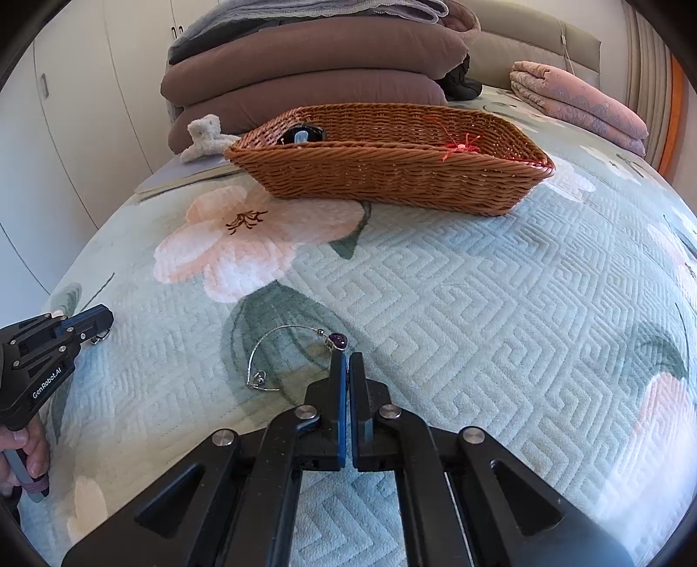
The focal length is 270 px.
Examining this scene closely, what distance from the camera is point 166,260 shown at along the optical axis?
21.2 centimetres

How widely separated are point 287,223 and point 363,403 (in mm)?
174

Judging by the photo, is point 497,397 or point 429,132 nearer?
point 497,397

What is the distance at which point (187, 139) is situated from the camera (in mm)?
448

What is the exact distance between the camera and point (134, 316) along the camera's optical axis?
17.1 centimetres

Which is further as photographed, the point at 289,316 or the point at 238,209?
the point at 238,209

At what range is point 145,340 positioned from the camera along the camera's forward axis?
6.09 inches

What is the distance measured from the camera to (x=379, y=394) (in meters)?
0.092

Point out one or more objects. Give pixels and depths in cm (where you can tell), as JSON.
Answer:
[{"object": "wicker basket", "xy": [392, 175], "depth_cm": 19.2}, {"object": "silver bracelet", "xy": [251, 357]}]

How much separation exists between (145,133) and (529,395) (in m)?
1.539

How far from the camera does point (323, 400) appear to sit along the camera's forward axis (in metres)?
0.089

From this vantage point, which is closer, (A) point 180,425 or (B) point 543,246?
(A) point 180,425

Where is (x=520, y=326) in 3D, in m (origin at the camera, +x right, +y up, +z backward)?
(0.103, -0.022, -0.134)

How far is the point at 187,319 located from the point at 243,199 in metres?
0.157

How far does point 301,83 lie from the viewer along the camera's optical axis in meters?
0.373

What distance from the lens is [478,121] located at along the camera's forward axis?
0.847 ft

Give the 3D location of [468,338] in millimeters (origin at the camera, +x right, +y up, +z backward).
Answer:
(66, -26, -134)

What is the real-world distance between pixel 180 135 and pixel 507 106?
3.249 ft
